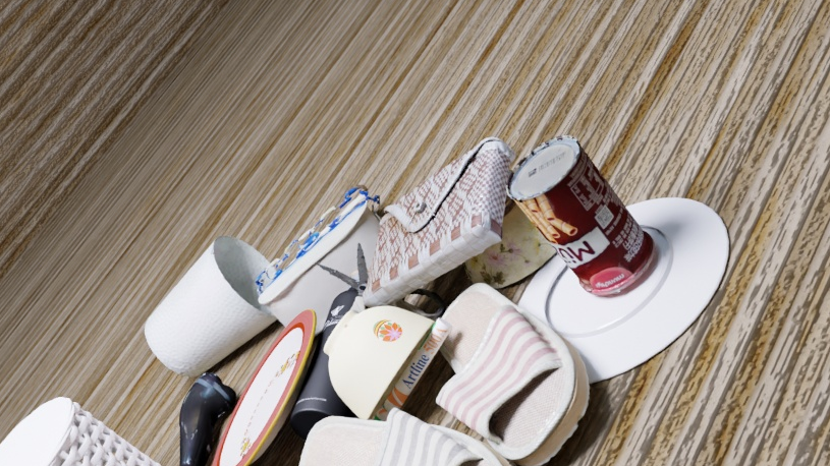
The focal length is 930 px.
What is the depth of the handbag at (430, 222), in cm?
93.0
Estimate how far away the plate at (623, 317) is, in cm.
80.9
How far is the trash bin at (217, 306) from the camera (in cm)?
125.0
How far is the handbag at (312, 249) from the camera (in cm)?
117.4
